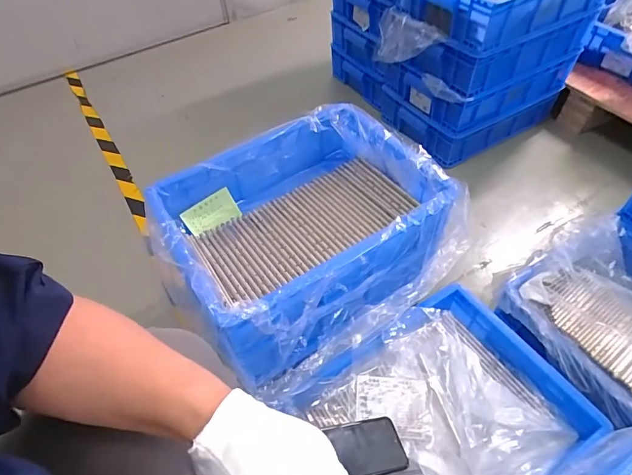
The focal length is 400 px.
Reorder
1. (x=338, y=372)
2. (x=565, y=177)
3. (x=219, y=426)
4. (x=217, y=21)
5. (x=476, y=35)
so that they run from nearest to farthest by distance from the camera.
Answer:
(x=219, y=426) → (x=338, y=372) → (x=476, y=35) → (x=565, y=177) → (x=217, y=21)

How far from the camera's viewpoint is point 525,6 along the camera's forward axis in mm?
838

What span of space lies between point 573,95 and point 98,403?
4.411 ft

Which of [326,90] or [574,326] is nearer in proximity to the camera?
[574,326]

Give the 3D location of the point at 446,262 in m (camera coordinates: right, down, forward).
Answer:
(0.201, 0.039, 0.636)

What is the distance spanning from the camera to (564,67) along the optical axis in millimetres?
1062

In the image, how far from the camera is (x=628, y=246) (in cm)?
80.5

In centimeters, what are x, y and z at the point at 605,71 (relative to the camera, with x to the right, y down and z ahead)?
(80.6, -46.4, 116.5)

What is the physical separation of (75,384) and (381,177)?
57.6cm

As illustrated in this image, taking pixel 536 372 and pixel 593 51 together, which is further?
pixel 593 51

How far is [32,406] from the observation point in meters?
0.283

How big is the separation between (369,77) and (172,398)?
3.766 feet

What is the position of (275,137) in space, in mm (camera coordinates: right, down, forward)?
(-72, -177, 714)

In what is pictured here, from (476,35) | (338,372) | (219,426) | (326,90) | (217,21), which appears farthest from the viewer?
(217,21)

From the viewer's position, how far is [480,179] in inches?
42.68

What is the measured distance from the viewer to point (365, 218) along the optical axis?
68.9cm

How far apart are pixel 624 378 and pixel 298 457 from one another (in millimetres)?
599

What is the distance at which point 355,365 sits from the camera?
2.228 ft

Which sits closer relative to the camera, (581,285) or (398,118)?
(581,285)

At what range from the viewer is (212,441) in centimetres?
24.3

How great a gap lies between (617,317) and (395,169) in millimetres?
430

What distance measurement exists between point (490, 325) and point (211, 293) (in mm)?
497

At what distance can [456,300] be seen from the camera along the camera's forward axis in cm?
75.4
